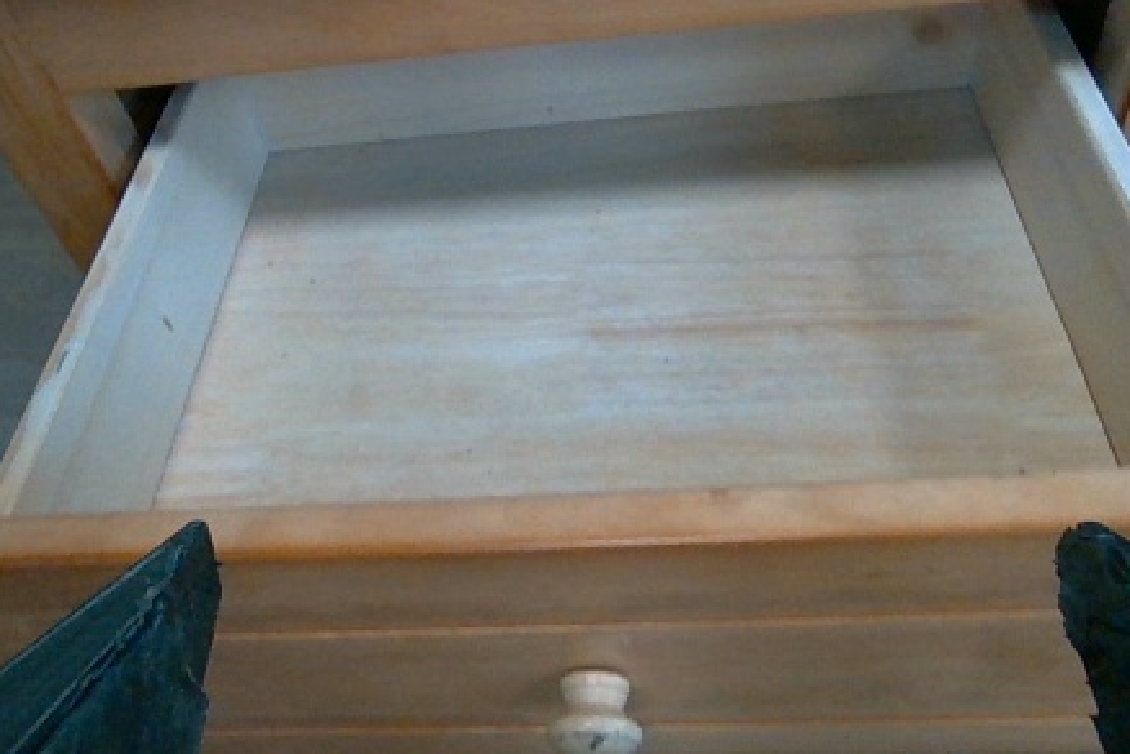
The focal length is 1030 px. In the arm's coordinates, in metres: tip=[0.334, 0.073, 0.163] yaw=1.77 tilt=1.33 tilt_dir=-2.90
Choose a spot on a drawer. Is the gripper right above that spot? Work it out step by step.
Drawer: at (708, 367)
Where the gripper would land: below the image
Gap right in the image ≈ 0.021 m
Gap up in the image ≈ 0.206 m
Image right, in the arm's axes = (cos(yaw), sin(yaw)) = (cos(1.77), sin(1.77)) = (-0.198, 0.980)
Image up, in the arm's axes = (-sin(yaw), cos(yaw)) = (-0.980, -0.198)
Move = gap right * image right + gap up * image up = 0.021 * (-0.198, 0.980) + 0.206 * (-0.980, -0.198) = (-0.206, -0.020) m
New position = tip + move = (0.334, 0.073) + (-0.206, -0.020) = (0.128, 0.053) m
Length of the move = sqrt((-0.206)^2 + (-0.020)^2) = 0.207 m
Lined up (within 0.02 m)? 0.207 >= 0.02, so no
